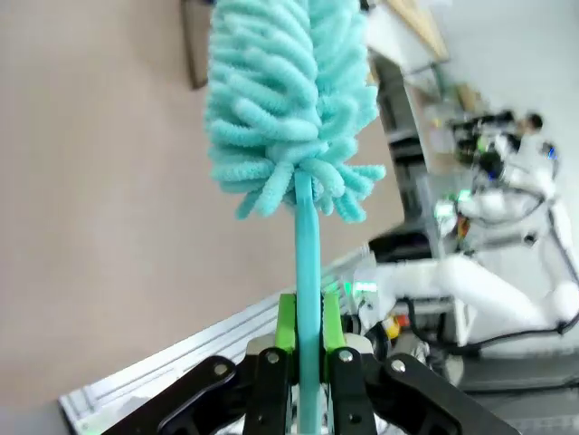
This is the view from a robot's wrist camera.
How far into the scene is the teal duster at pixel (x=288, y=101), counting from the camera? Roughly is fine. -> approx. 12 cm
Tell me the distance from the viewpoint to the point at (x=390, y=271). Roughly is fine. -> approx. 99 cm
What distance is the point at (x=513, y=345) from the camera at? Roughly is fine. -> approx. 314 cm
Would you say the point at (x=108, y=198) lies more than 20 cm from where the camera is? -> yes
